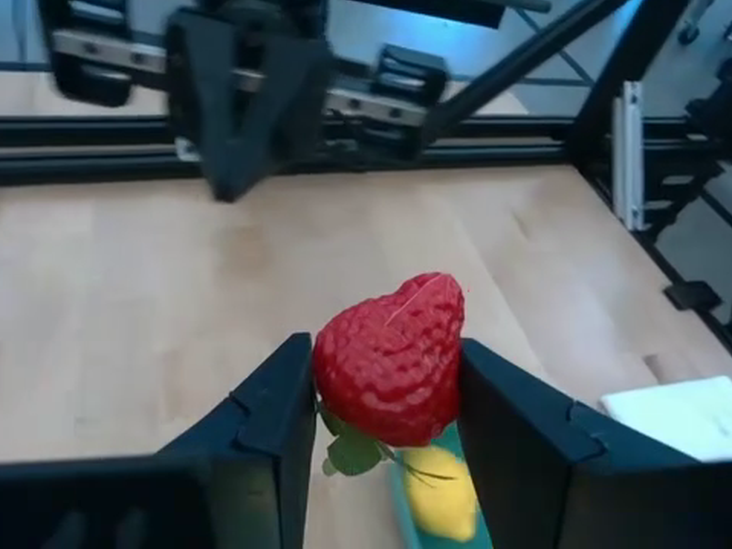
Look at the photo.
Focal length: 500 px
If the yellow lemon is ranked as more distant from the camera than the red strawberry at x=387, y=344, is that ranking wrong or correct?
correct
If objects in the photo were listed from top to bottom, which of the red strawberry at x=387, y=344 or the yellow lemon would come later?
the yellow lemon
